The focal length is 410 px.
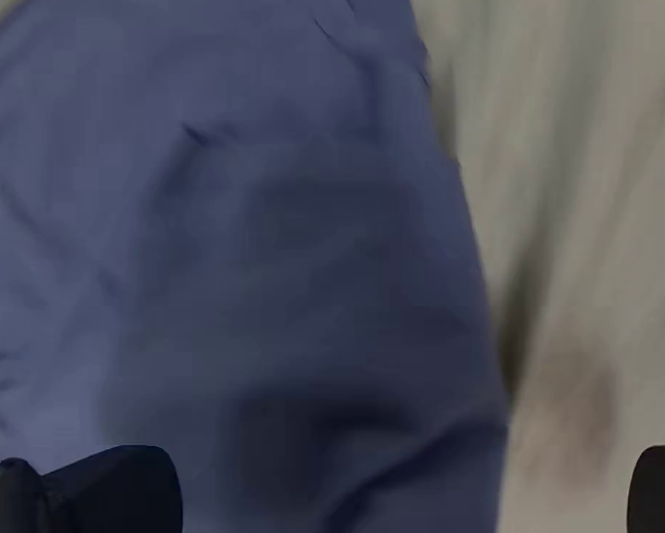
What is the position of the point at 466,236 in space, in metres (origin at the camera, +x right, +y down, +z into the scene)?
(0.044, -0.010, 0.130)

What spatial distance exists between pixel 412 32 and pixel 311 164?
78 mm

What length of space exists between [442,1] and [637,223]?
130 millimetres

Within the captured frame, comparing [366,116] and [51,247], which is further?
[51,247]

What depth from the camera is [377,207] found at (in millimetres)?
181

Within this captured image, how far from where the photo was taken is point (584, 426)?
0.108m

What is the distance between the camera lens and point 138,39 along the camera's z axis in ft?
0.664

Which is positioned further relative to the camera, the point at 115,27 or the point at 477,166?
the point at 115,27

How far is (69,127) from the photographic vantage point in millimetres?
257

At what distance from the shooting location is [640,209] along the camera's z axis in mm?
116

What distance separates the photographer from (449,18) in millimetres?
154

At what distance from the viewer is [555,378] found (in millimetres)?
113

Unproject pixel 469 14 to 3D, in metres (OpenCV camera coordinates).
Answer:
(0.056, -0.112, 0.152)

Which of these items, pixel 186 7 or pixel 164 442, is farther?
pixel 186 7

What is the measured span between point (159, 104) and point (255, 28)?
87 mm

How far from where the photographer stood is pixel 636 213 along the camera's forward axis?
11.6 centimetres

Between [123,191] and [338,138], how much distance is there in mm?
145

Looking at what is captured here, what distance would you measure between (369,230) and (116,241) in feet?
0.504

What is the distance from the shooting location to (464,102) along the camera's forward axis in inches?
5.50

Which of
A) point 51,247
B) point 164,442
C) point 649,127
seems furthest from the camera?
point 51,247

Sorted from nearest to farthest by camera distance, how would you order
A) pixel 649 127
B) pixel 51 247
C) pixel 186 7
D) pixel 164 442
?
pixel 649 127 → pixel 164 442 → pixel 186 7 → pixel 51 247

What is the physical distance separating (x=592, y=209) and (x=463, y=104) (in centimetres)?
6.1

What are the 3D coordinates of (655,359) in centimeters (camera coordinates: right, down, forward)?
(10.4, 3.2, 10.4)
